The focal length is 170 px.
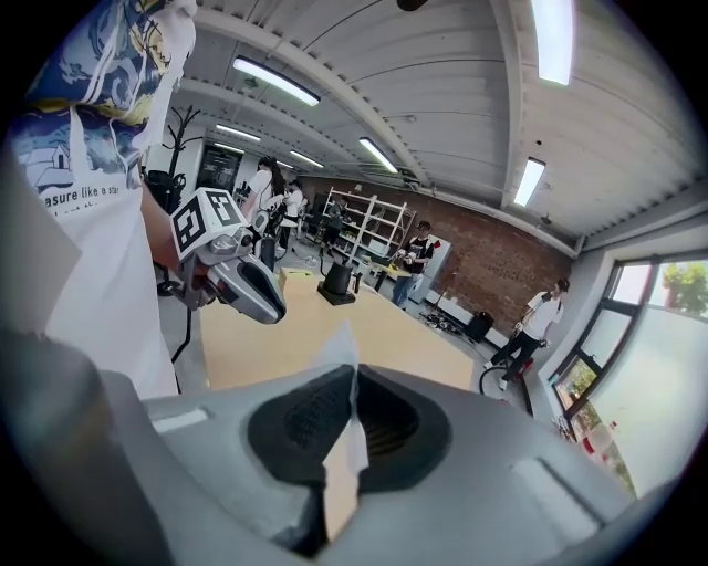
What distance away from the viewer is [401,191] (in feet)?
13.580

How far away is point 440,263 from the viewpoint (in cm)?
323.0

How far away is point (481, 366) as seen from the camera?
6.863ft

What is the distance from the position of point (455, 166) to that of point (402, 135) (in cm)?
109.4

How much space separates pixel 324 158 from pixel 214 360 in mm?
5790

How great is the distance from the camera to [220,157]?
4.195 meters

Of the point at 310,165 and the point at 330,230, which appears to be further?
the point at 310,165

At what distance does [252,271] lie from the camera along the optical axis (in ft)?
0.735

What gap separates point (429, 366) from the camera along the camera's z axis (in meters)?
0.614

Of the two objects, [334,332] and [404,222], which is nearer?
[334,332]

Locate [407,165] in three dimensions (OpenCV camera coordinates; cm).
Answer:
(107.9, -244.0, 295.9)

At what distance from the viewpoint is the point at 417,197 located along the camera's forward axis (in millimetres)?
3868

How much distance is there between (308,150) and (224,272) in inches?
230.95

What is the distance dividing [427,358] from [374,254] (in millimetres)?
1868

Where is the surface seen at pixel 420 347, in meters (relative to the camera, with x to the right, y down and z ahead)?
(0.307, 0.305, 0.725)

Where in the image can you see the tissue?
[342,356]

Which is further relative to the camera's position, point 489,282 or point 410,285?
point 489,282

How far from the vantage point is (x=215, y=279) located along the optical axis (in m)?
0.173
